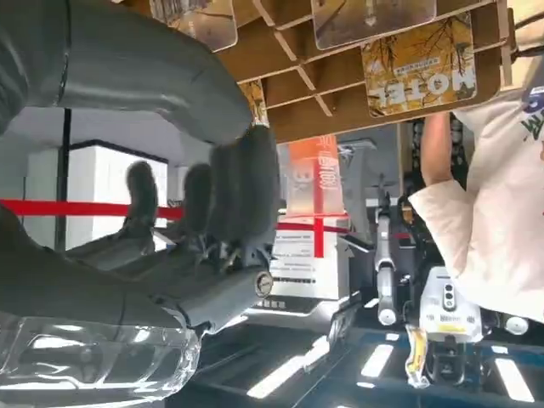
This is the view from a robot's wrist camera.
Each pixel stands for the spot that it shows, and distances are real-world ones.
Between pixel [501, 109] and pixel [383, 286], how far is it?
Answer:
It comes to 1554 mm.
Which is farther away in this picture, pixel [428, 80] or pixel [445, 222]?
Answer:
Pixel [445, 222], I'd say.
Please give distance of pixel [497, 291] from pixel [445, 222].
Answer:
Roughly 185 mm in a straight line.
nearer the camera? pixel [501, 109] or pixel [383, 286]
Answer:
Pixel [501, 109] is the nearer one.
